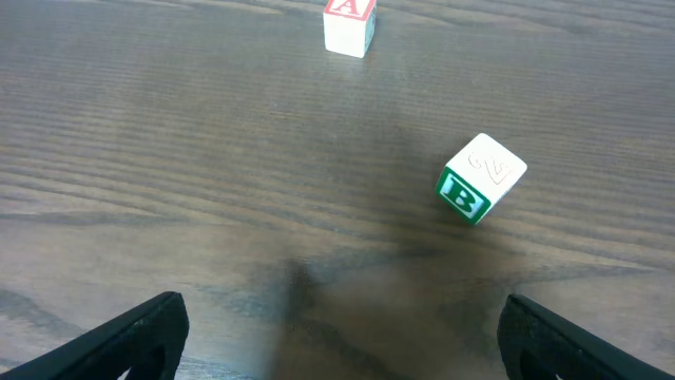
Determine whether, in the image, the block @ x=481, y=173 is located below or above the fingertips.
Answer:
above
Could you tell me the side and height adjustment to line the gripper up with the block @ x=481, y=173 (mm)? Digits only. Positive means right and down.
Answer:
[+71, -5]
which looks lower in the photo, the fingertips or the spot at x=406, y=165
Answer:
the fingertips
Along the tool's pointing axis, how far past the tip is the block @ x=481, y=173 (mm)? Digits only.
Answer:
87
